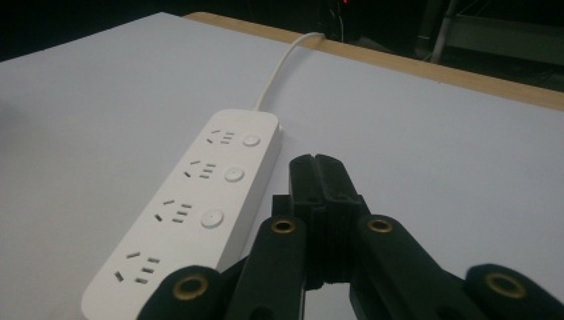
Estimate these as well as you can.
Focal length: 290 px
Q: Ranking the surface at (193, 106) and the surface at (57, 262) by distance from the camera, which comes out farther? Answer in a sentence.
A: Between the surface at (193, 106) and the surface at (57, 262), the object deeper in the scene is the surface at (193, 106).
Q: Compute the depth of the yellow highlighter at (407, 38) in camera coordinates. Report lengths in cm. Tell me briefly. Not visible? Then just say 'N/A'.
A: N/A
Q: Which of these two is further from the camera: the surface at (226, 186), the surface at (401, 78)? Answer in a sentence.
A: When the surface at (226, 186) and the surface at (401, 78) are compared by camera distance, the farther is the surface at (401, 78).
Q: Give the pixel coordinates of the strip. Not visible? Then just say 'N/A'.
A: (193, 206)
